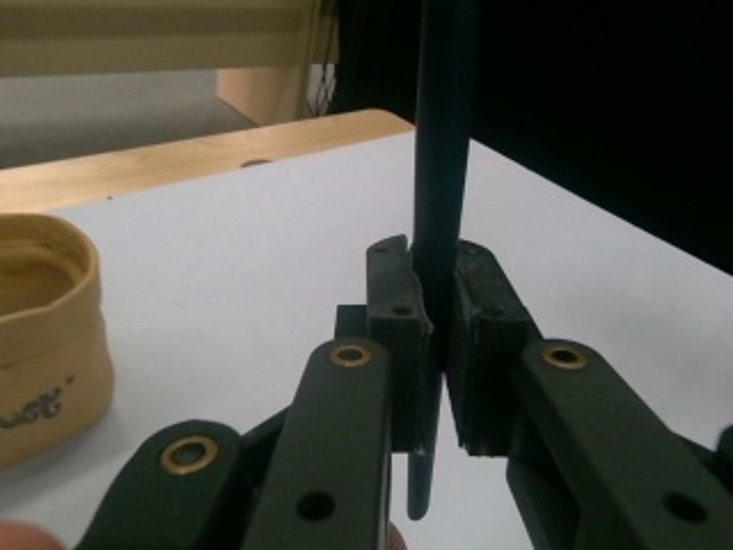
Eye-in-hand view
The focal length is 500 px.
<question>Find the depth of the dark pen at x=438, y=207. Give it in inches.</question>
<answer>Around 3.4 inches</answer>
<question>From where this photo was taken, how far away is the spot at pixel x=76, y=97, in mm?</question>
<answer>Around 2028 millimetres</answer>
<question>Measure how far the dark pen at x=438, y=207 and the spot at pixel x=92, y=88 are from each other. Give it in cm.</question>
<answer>Around 247.3 centimetres</answer>
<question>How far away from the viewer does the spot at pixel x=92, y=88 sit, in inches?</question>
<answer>Around 83.3 inches</answer>
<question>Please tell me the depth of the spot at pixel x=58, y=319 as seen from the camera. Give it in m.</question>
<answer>Around 0.172 metres</answer>
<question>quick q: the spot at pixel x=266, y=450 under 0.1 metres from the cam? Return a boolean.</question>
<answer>True</answer>
